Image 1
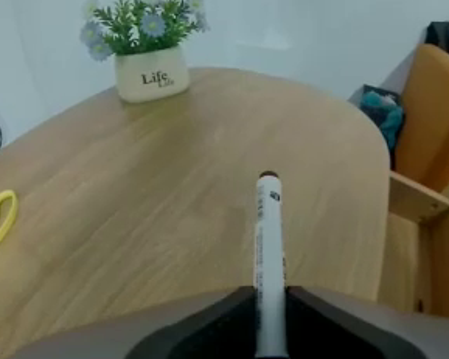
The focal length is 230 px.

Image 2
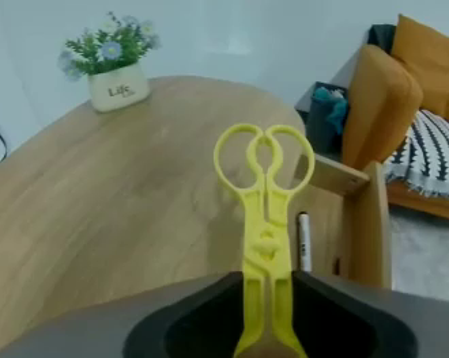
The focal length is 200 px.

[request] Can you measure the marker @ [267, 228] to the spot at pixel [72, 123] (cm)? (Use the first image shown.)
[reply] 35.9cm
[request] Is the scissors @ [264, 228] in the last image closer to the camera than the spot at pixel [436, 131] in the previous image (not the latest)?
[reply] yes
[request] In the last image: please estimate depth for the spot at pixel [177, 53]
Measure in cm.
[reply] 87.9cm
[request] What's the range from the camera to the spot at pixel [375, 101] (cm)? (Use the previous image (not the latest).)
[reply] 79.5cm
